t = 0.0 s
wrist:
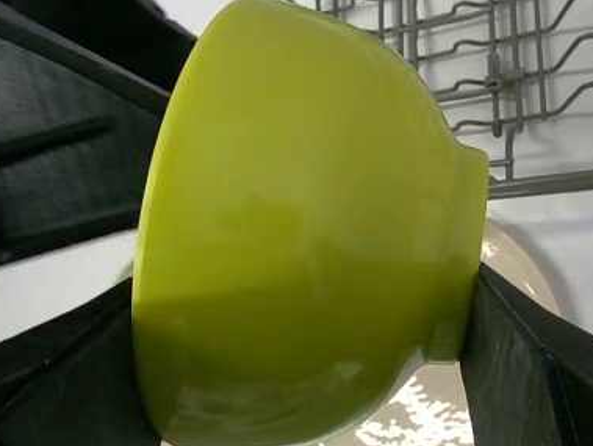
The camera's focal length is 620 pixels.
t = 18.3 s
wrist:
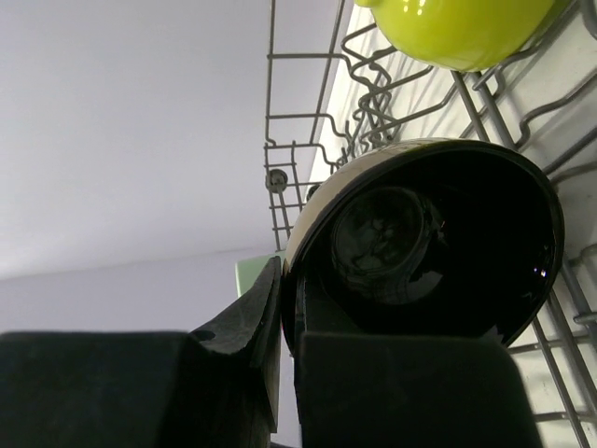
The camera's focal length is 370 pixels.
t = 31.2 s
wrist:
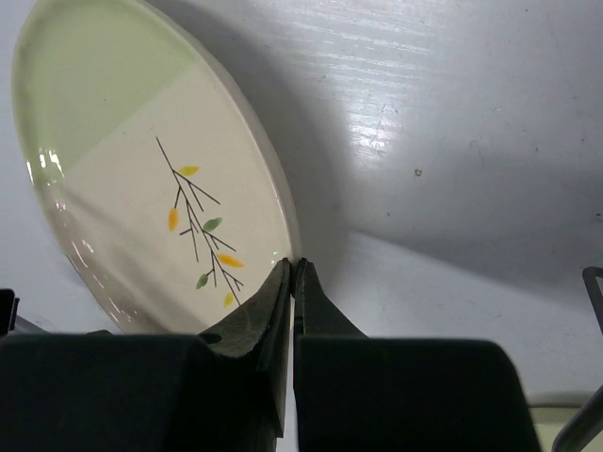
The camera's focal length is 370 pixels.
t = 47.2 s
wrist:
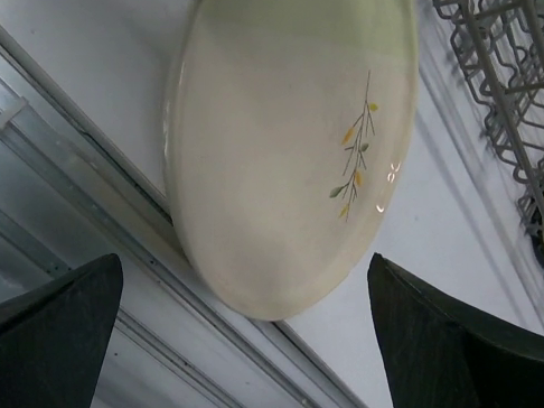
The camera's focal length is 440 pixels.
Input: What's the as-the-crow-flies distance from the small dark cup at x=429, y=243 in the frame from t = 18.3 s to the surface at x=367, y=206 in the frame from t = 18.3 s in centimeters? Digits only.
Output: 4
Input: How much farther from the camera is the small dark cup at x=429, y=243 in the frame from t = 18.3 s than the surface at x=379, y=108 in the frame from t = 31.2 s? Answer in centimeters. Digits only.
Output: 4
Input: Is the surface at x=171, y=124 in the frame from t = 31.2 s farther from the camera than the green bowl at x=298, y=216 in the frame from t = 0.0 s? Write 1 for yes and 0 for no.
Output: 1
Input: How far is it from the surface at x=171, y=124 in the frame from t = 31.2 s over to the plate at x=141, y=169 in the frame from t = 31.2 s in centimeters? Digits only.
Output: 4
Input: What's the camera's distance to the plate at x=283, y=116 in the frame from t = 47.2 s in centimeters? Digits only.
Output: 22
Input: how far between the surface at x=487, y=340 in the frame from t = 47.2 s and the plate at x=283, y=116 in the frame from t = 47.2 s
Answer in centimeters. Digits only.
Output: 16
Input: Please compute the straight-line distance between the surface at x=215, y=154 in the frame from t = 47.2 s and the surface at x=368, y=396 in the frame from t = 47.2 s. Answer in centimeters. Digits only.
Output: 23
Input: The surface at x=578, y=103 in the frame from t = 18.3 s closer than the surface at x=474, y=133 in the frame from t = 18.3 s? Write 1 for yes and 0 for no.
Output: 1
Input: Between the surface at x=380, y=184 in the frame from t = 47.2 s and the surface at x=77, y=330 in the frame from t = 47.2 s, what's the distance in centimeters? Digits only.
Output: 24
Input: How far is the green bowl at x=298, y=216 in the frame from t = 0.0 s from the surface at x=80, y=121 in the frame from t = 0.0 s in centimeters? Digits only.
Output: 6
